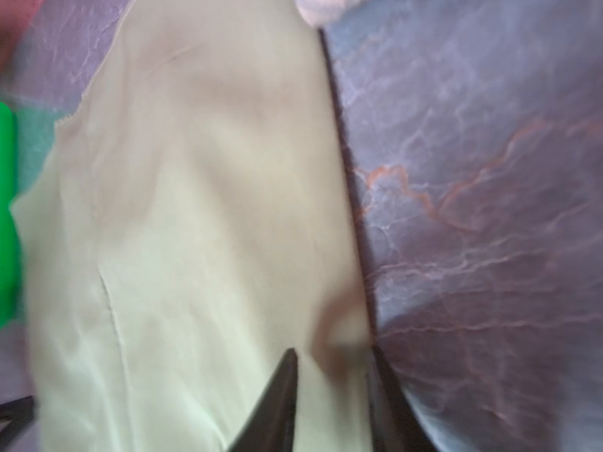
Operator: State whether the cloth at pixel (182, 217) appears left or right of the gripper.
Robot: left
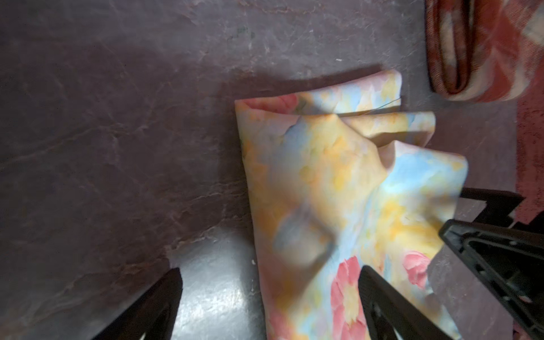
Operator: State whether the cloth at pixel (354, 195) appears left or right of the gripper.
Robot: right
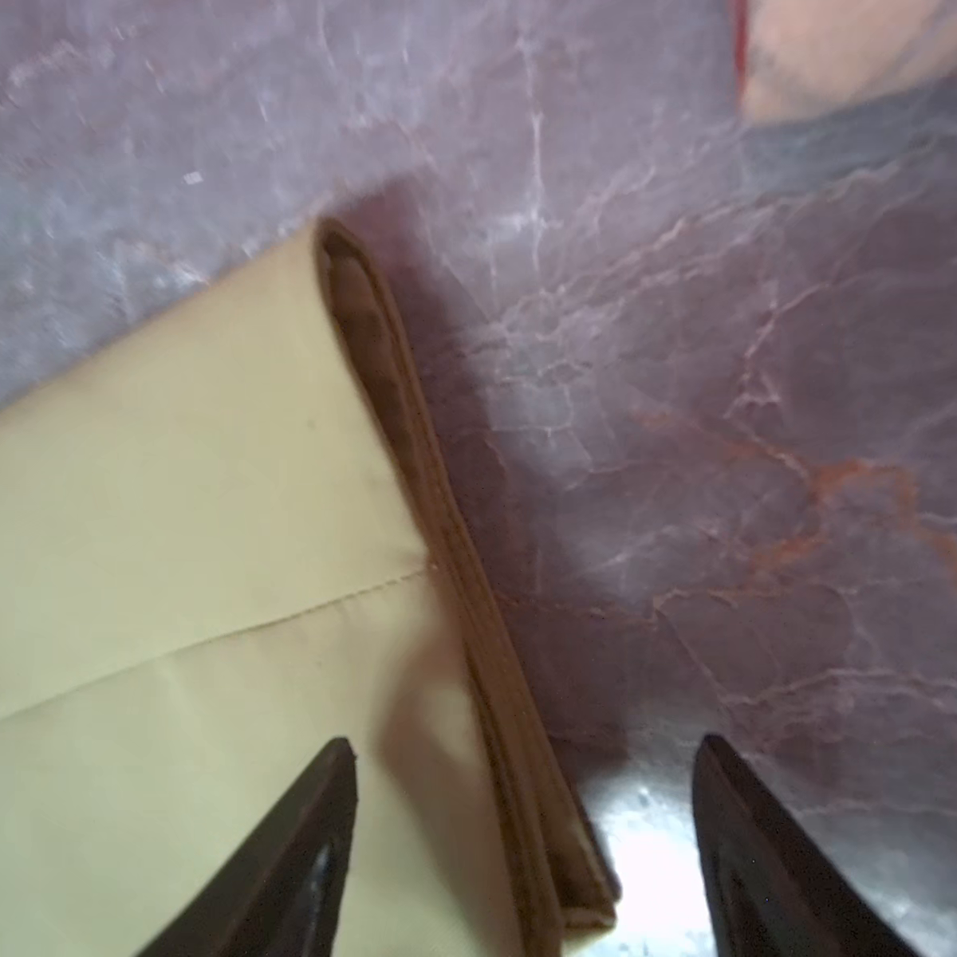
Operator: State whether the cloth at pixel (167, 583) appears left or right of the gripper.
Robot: left
